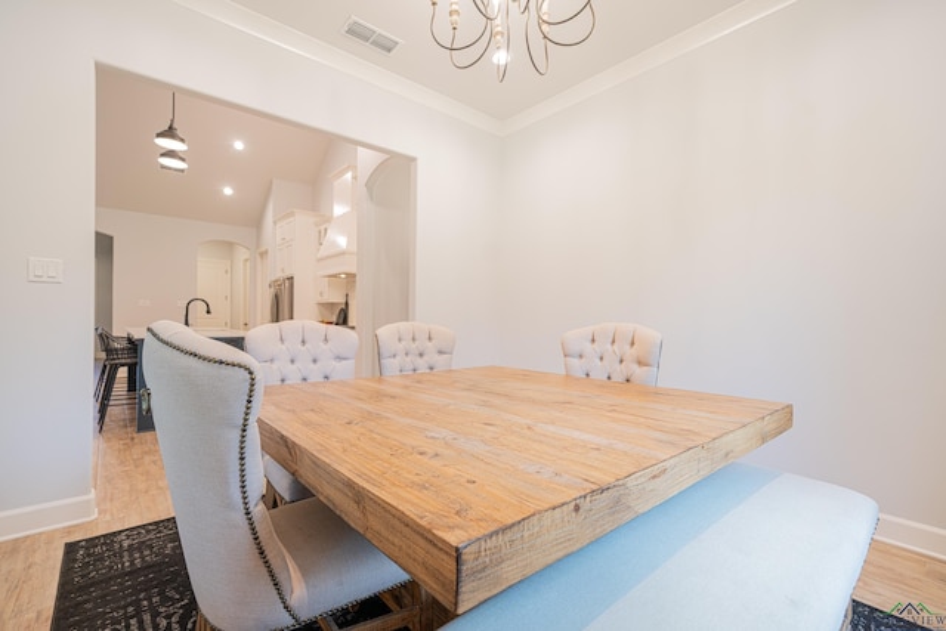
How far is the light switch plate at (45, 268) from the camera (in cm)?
189.8
